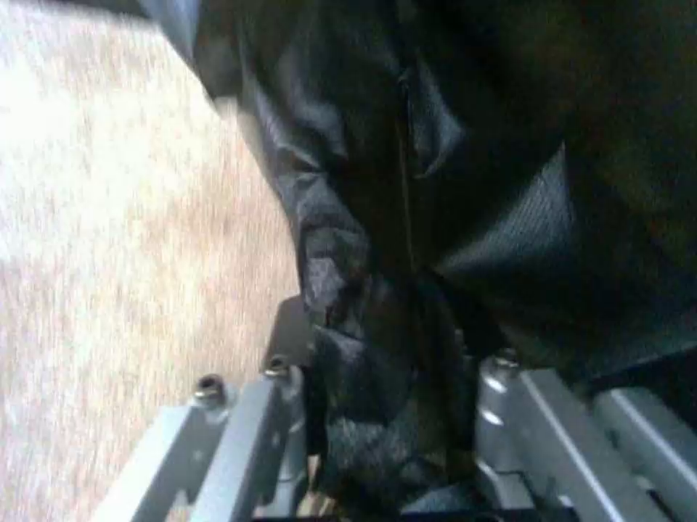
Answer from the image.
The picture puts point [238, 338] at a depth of 0.333 m.
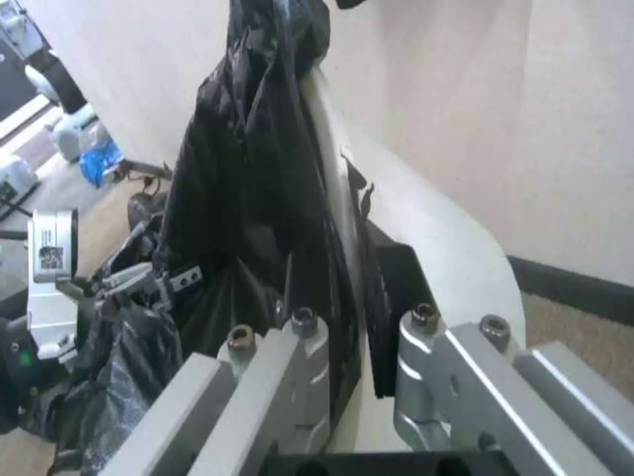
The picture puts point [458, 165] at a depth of 0.529 m.
